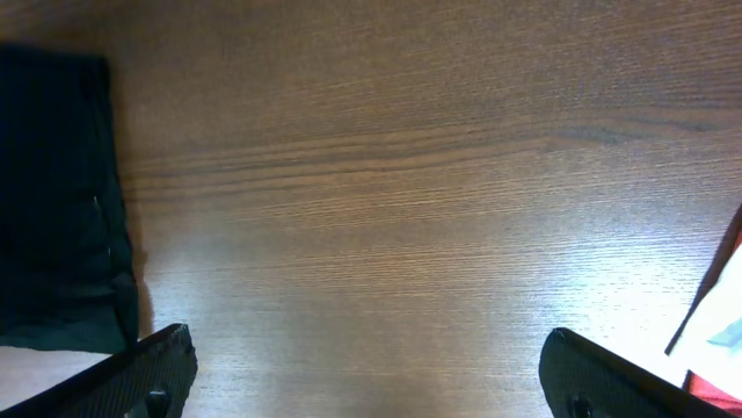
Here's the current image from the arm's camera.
Operator: Find: distance between gripper tips and the dark garment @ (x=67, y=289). Give it in centimetres.
Robot: Around 41.6 cm to the dark garment.
